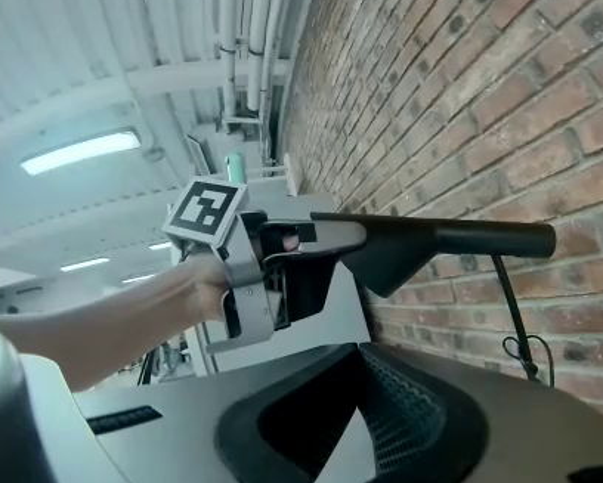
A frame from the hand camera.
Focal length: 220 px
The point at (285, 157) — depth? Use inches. About 54 inches
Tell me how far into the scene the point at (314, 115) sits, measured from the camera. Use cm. About 102 centimeters
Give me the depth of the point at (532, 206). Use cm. About 20 centimeters
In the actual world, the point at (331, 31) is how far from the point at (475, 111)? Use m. About 0.77 meters
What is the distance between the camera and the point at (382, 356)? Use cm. About 9 centimeters
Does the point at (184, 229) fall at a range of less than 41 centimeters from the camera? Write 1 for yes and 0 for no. 1
